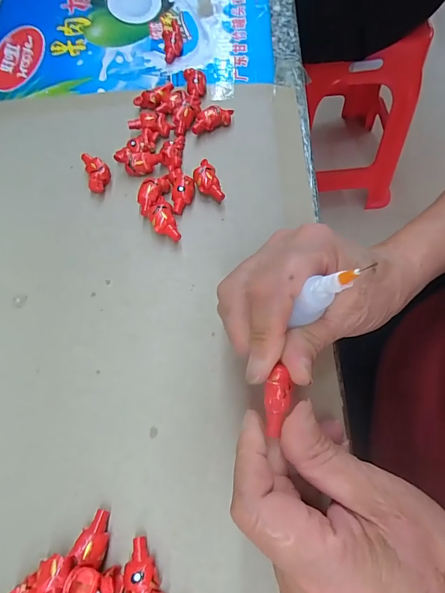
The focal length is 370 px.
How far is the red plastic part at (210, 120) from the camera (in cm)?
31.5
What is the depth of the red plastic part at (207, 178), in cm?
28.9
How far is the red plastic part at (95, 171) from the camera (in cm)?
29.9
